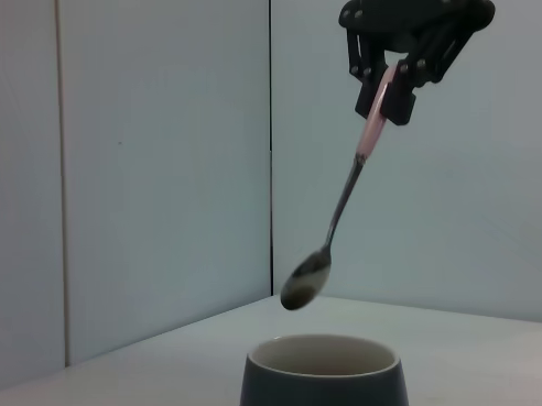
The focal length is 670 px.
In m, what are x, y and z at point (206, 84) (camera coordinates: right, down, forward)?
(-0.079, -0.146, 0.818)

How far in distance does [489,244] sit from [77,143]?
19.89 inches

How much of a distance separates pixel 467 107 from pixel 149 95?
387 millimetres

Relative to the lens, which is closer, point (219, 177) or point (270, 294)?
point (219, 177)

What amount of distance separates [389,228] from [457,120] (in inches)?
6.49

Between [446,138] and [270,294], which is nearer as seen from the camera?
[446,138]

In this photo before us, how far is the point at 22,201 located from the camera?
1.916 ft

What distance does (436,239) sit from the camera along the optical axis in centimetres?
86.7

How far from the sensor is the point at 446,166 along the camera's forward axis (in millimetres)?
851

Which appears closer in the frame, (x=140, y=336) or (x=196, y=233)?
(x=140, y=336)

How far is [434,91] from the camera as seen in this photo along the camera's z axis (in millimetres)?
850

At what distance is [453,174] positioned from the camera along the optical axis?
0.85 meters

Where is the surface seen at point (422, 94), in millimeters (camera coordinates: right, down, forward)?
(191, -138, 858)

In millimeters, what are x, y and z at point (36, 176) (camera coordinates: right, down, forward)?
(-209, -24, 596)

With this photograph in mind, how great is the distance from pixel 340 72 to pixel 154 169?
31.3 cm

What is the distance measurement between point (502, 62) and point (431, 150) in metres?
0.13

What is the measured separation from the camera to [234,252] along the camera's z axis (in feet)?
2.93

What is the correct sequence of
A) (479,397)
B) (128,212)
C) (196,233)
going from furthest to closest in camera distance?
(196,233) > (128,212) > (479,397)

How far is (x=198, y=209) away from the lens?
81.7 cm

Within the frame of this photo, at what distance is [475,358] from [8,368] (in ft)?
1.42

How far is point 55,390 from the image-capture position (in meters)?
0.58

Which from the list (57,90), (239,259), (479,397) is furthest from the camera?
(239,259)

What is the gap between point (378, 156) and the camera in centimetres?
89.5
